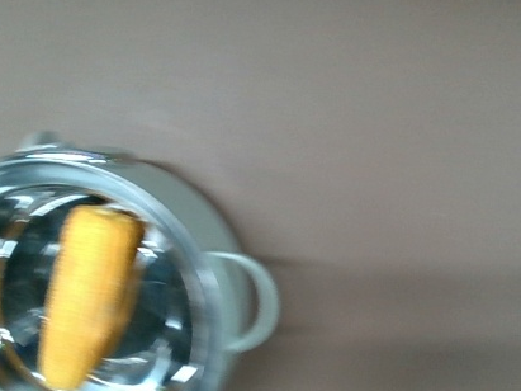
(1) With the camera turning rightward, would whatever is at the centre of the current view leave the shot later or earlier than the corn?
A. earlier B. later
Solution: B.
(2) Were the corn exchanged with an item placed at the very middle of the picture, in which direction, left or right, would the item be carried?
A. right B. left
Solution: B.
